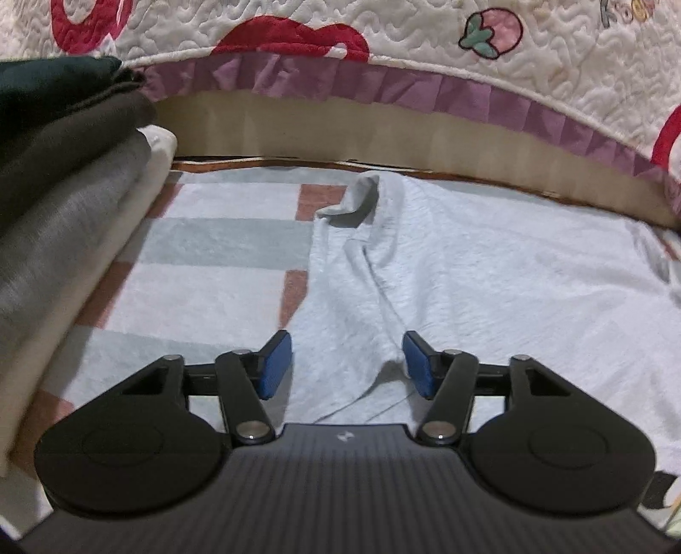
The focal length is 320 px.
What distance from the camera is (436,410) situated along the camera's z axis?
0.069 meters

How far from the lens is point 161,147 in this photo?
0.925 feet

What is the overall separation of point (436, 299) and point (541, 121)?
28.2 centimetres

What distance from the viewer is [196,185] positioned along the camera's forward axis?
0.320 m

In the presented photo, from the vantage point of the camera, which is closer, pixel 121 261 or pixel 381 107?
pixel 121 261

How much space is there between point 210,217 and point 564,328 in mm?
329

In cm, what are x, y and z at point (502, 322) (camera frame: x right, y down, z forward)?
(11.7, 4.3, 21.7)

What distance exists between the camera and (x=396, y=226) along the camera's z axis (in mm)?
267

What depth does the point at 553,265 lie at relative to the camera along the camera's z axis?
0.273m

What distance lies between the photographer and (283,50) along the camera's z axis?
258mm

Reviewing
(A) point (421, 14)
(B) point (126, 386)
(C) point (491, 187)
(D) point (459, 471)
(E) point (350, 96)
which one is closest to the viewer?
(D) point (459, 471)

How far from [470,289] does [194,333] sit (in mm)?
206

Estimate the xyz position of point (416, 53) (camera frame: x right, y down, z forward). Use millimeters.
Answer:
(74, -223, 278)

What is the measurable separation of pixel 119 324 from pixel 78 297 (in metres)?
0.040

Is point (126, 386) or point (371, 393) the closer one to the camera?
point (126, 386)

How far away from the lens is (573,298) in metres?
0.240

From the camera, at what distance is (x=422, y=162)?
37.4cm

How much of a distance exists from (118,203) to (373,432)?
0.846 feet

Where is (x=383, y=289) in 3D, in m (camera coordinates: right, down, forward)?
(0.028, 0.018, 0.231)

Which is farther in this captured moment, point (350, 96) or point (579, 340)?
point (350, 96)

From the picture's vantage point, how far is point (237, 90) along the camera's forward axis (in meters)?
0.309

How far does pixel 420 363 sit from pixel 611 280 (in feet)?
1.029

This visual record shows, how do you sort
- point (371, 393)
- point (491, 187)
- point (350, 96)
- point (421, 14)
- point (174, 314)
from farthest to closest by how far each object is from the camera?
point (491, 187) > point (350, 96) > point (421, 14) > point (174, 314) > point (371, 393)
